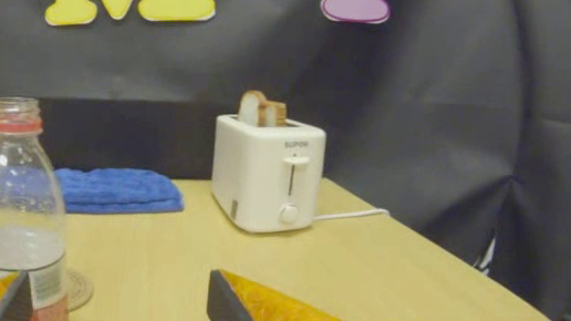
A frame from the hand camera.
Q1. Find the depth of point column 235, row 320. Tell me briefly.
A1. 119 mm.

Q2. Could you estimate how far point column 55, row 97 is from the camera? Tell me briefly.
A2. Roughly 604 mm from the viewpoint.

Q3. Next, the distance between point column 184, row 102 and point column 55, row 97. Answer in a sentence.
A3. I'd say 273 mm.

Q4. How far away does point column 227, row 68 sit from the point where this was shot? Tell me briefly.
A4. 659 mm, roughly.

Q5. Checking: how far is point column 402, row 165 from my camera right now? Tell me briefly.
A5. Approximately 754 mm.

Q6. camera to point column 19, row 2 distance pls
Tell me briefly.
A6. Around 542 mm.

